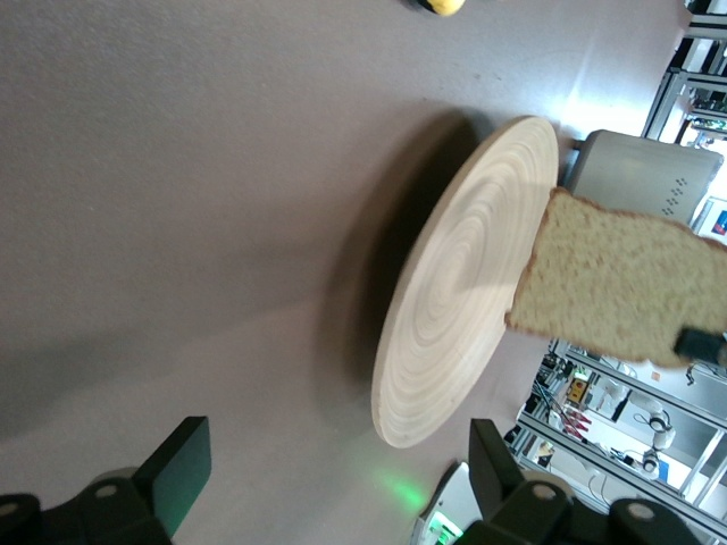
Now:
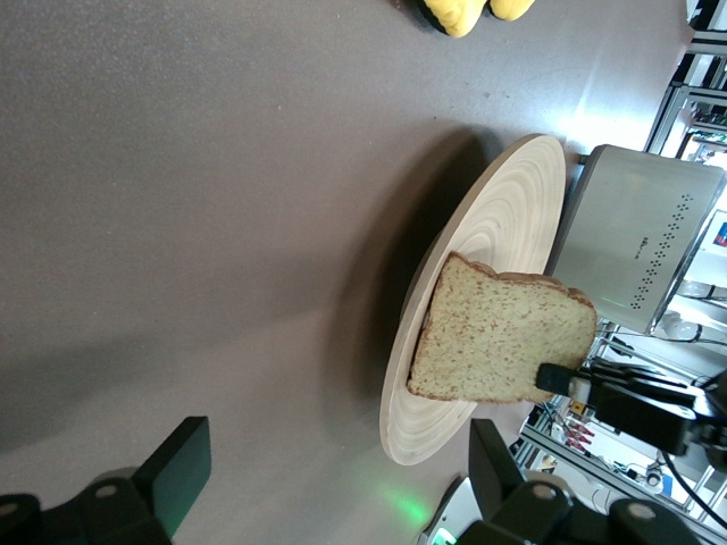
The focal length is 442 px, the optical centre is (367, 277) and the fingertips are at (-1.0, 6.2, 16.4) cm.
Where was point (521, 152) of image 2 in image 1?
[512, 134]
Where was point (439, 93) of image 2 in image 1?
[427, 74]
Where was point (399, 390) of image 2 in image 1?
[391, 372]
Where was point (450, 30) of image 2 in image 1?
[437, 7]
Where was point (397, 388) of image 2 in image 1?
[388, 371]
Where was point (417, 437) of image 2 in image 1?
[410, 420]
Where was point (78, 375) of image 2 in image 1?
[68, 362]
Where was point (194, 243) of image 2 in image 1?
[180, 221]
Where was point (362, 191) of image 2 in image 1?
[351, 172]
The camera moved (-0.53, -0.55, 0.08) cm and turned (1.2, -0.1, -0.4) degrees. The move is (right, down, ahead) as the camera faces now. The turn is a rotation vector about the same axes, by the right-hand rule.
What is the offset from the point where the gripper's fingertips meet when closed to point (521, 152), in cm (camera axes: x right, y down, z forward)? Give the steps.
In image 1: (512, 134)
Lens distortion: small
Corrected for the turn = (512, 134) rotated by (-1.2, 0.1, 0.4) degrees = (513, 145)
Parallax in x = 513 - 521 = -8 px, too small to triangulate
Estimated depth ≈ 30.6 cm
Right of the camera = (x - centre x) * depth / focal length = (521 - 367) * 30.6 / 442 = 10.7 cm
Down from the camera = (y - centre y) * depth / focal length = (152 - 277) * 30.6 / 442 = -8.7 cm
Offset = (right, down, depth) - fingertips = (10.7, -8.7, 30.6) - (-1.0, 6.2, 16.4) = (11.7, -14.9, 14.2) cm
Is that point where the fingertips would close? no
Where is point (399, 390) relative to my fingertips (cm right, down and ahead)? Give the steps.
In image 1: (391, 372)
Lens distortion: small
Corrected for the turn = (391, 372) rotated by (-1.2, 0.1, 0.4) degrees = (391, 382)
Parallax in x = 391 - 399 = -8 px, too small to triangulate
Estimated depth ≈ 33.1 cm
Right of the camera = (x - centre x) * depth / focal length = (399 - 367) * 33.1 / 442 = 2.4 cm
Down from the camera = (y - centre y) * depth / focal length = (390 - 277) * 33.1 / 442 = 8.5 cm
Offset = (right, down, depth) - fingertips = (2.4, 8.5, 33.1) - (-1.0, 6.2, 16.4) = (3.4, 2.3, 16.7) cm
Is that point where the fingertips would close? no
